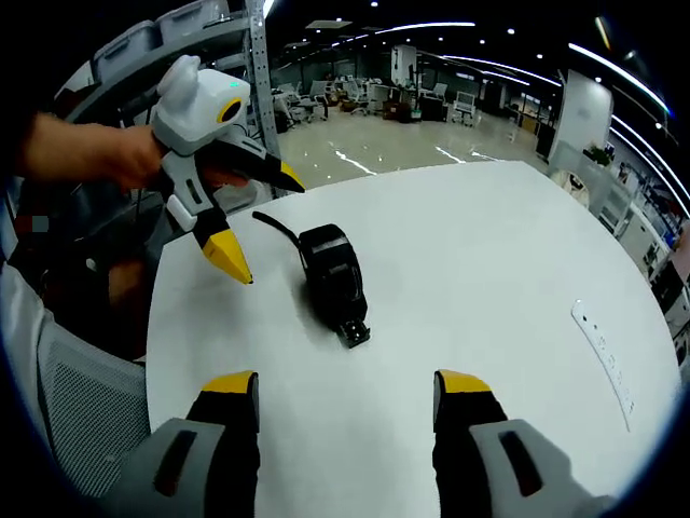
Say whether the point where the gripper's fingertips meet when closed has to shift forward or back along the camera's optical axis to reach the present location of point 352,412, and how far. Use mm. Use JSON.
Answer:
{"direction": "forward", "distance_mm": 48}

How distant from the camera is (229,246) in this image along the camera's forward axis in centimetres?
16.6

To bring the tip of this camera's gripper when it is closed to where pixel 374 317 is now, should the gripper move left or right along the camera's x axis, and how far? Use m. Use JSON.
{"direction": "right", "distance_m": 0.023}

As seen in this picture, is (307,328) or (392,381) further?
(307,328)

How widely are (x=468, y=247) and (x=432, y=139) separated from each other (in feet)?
11.627

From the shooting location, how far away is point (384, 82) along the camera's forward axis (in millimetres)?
3713

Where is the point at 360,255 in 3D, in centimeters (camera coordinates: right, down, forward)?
(1.4, -1.4, 30.4)

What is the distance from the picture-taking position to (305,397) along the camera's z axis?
183mm

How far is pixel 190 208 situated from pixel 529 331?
15.07 inches

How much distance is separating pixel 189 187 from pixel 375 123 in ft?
14.163

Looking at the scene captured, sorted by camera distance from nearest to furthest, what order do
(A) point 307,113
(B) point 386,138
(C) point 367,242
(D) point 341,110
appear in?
(C) point 367,242
(B) point 386,138
(A) point 307,113
(D) point 341,110

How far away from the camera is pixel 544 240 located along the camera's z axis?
330 millimetres

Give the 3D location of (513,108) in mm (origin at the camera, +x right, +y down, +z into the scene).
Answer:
(4281, -4113, 3682)

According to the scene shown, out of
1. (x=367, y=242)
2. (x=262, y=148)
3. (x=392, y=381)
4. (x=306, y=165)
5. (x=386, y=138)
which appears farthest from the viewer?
(x=386, y=138)

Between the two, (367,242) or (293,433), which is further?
(367,242)

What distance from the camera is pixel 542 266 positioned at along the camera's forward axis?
0.285 meters

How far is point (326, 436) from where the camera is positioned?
15.8 cm

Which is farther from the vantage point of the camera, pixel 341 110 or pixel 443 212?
pixel 341 110

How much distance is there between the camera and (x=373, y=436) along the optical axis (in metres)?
0.158

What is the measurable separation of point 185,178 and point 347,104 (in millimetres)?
5116

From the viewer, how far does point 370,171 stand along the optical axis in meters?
2.226

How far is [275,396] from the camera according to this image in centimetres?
18.3

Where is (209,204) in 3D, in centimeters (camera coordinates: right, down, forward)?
(-11.7, -5.1, 15.9)

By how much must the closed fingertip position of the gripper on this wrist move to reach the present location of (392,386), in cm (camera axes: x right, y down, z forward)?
(3.6, 5.1, 6.4)

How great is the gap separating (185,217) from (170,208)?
0.062 feet

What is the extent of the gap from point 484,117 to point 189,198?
21.285ft

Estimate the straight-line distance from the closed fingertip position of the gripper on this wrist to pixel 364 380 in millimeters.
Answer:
84
